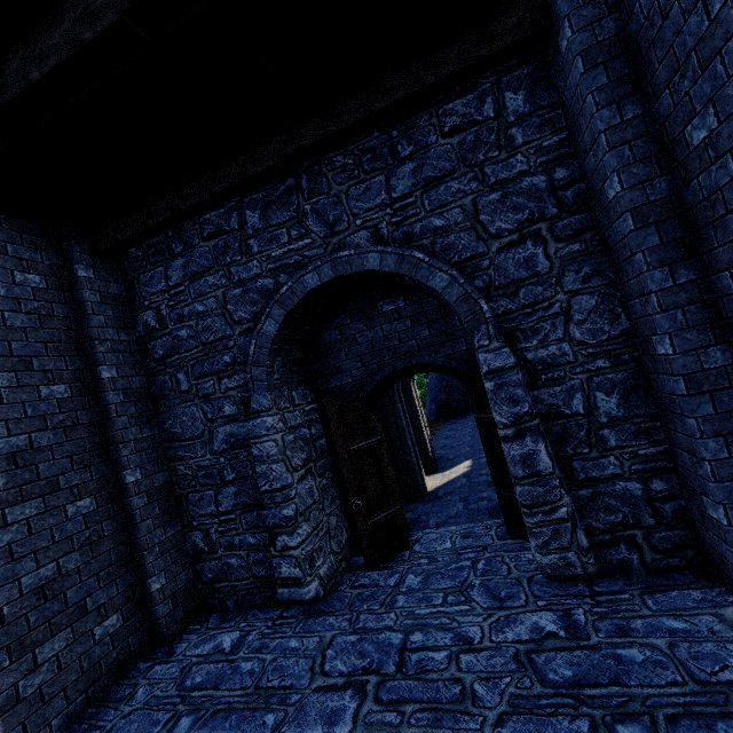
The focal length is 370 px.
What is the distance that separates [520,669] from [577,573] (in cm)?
120

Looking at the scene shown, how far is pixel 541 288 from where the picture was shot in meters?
4.07

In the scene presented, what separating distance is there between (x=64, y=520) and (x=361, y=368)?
14.2 feet

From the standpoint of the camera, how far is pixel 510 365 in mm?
3959

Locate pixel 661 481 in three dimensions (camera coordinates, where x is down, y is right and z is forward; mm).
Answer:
(1189, 3046, 3785)

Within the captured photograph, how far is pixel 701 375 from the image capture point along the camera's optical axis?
309cm

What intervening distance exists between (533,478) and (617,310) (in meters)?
1.98

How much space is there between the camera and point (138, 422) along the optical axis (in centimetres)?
542

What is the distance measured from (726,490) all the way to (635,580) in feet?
4.67

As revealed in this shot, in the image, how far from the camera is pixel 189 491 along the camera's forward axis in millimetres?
5578

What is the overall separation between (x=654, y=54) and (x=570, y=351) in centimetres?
255

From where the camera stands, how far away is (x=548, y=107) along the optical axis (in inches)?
158

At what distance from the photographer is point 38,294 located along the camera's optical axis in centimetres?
481

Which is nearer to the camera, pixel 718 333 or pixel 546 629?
pixel 718 333

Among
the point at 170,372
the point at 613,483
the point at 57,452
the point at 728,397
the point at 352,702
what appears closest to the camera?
the point at 728,397

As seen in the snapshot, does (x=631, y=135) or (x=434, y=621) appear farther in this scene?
(x=434, y=621)

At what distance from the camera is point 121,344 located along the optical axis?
217 inches

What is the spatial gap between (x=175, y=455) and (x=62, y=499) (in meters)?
1.44

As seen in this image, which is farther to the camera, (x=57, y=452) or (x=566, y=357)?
(x=57, y=452)

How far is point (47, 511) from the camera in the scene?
4.27 m

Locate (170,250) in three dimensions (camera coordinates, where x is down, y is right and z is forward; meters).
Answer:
(-1.76, -2.98, 5.56)

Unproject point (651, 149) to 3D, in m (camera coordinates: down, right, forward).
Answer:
(-1.86, 2.44, 3.15)

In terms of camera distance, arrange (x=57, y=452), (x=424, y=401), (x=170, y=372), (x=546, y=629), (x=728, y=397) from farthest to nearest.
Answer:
(x=424, y=401)
(x=170, y=372)
(x=57, y=452)
(x=546, y=629)
(x=728, y=397)
